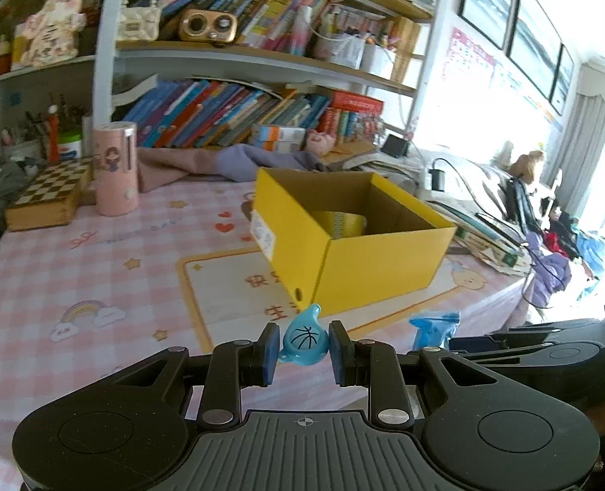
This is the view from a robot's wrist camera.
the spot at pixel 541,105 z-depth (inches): 70.3
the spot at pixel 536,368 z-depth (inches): 3.9
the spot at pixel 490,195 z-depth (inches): 59.4
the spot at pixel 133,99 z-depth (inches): 23.0
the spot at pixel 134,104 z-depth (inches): 24.9
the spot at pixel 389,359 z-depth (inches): 3.3
